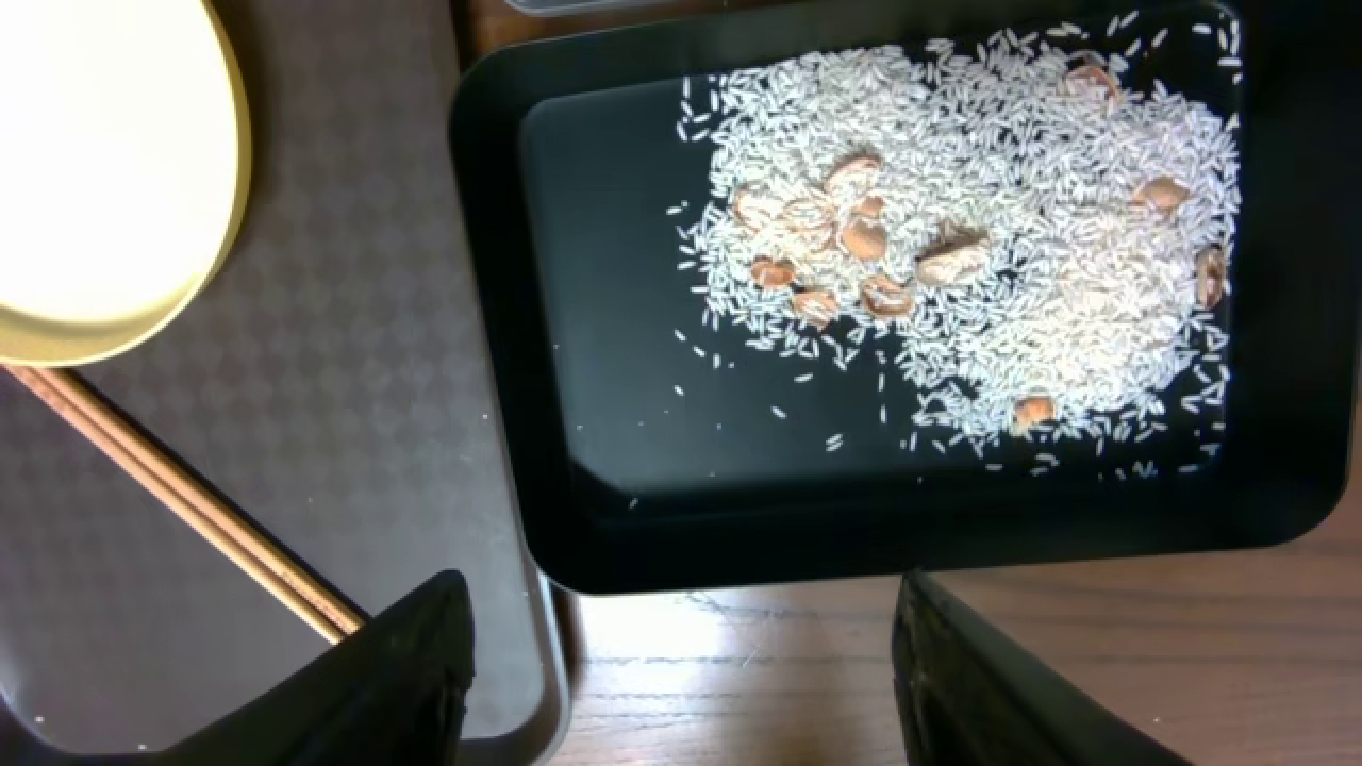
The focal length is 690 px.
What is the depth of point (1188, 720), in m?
0.287
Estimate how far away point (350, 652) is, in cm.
7.4
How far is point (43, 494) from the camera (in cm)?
30.5
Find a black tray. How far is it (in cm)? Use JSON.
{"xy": [758, 509], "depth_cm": 27.8}
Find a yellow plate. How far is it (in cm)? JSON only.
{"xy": [124, 124], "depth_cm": 26.1}
